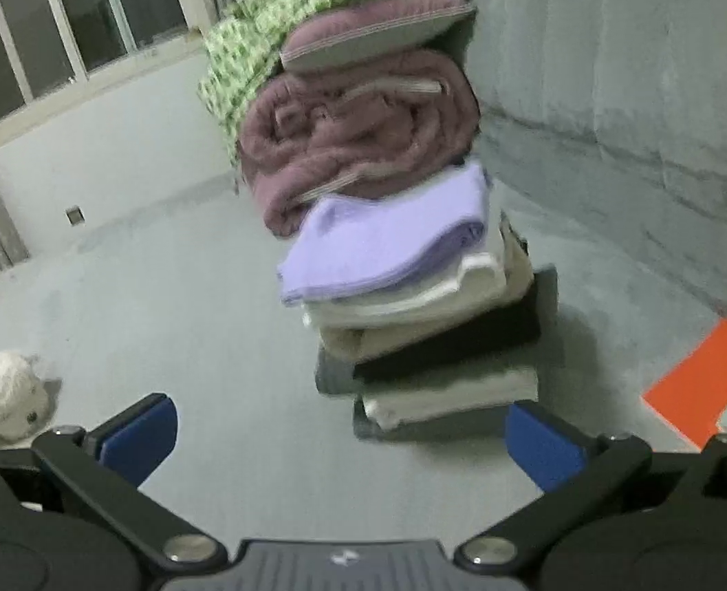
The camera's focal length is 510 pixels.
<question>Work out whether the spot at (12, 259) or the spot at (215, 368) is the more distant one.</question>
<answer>spot at (12, 259)</answer>
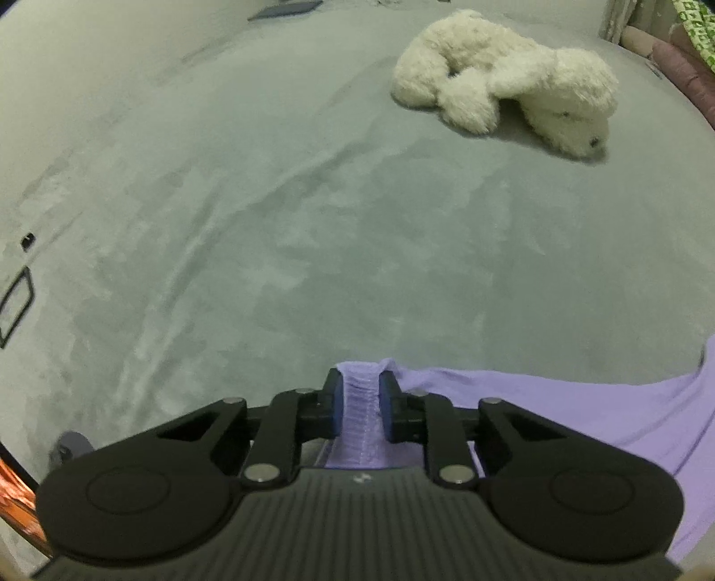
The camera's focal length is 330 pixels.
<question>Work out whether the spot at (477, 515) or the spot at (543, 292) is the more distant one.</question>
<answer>spot at (543, 292)</answer>
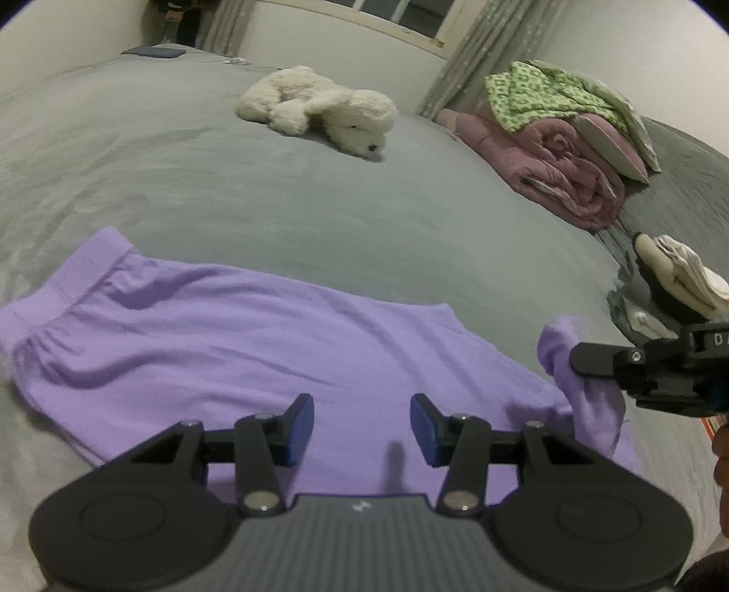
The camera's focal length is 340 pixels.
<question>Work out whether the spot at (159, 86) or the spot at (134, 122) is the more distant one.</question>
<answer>spot at (159, 86)</answer>
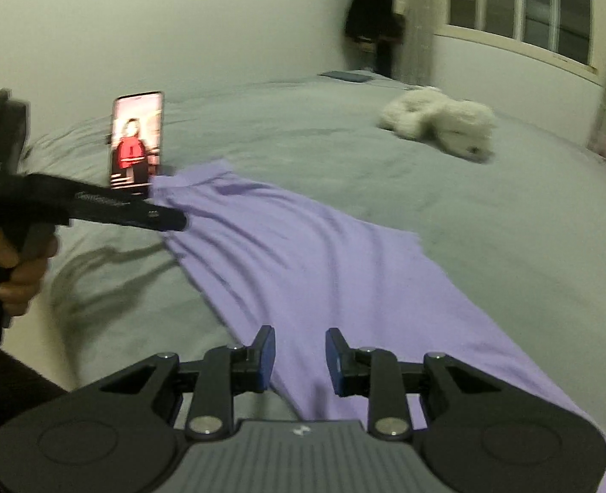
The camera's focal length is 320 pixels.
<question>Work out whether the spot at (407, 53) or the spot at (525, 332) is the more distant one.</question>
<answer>spot at (407, 53)</answer>
